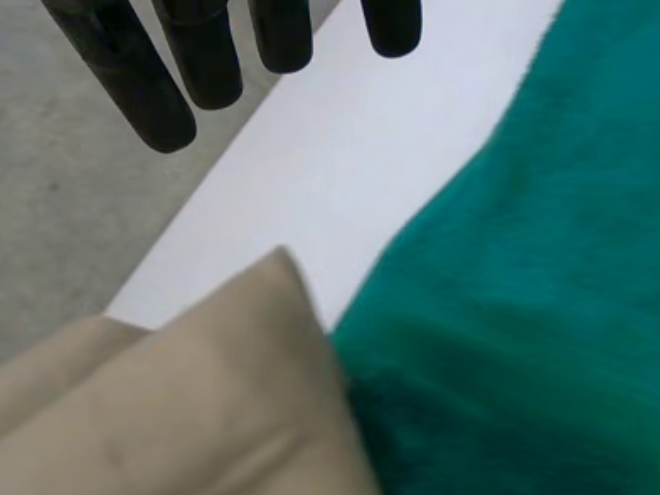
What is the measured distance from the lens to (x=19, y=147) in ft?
1.974

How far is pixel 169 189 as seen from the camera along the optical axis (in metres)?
0.670

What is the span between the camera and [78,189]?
24.88 inches

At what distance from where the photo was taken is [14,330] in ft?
2.082

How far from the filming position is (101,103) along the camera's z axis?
24.53 inches

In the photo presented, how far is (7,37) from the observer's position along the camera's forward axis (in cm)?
58.0

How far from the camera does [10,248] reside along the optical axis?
618 millimetres

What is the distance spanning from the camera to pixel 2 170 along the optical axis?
0.600 metres

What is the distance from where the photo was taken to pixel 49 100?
605mm
